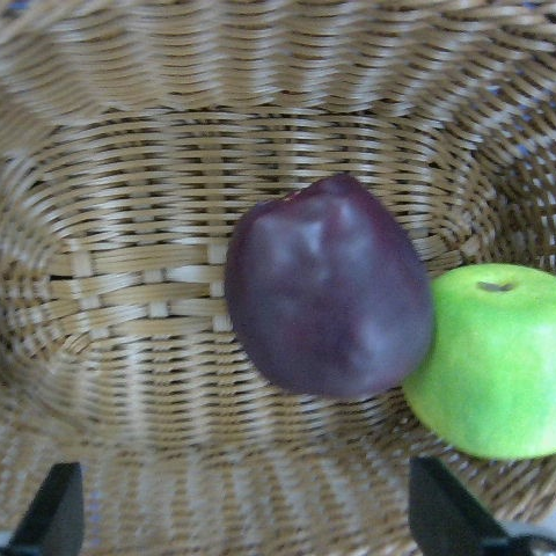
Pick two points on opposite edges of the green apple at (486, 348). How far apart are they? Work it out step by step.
Real span ≈ 8.4 cm
Edge pixels: (486, 264), (486, 458)
Span in pixels = 458 − 264 = 194 px
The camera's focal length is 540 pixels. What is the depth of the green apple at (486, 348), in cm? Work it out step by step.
Distance from the camera = focal length × real span / span in pixels = 540 × 8.4 / 194 = 23.4 cm
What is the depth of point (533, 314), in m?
0.213
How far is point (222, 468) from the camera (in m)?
0.276
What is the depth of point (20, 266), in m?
0.242
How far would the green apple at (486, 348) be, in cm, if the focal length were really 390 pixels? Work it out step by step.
Distance from the camera = focal length × real span / span in pixels = 390 × 8.4 / 194 = 16.9 cm
